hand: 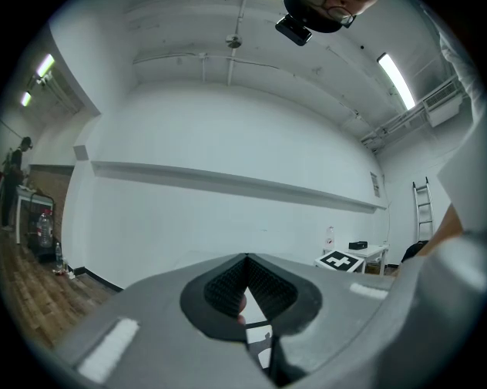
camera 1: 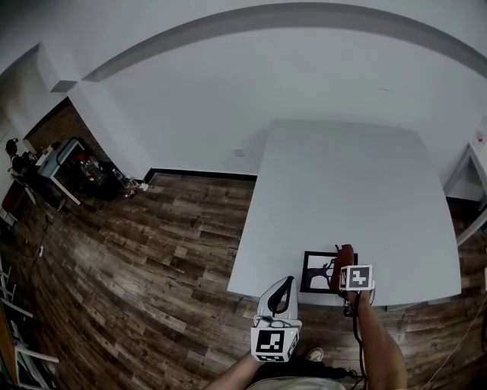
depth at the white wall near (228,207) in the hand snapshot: 111.7 cm
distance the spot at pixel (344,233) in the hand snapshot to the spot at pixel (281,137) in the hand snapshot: 162.5 cm
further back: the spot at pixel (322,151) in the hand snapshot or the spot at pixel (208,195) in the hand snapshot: the spot at pixel (322,151) in the hand snapshot
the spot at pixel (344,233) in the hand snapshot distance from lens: 133.7 cm
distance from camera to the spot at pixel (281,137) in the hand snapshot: 126.7 cm
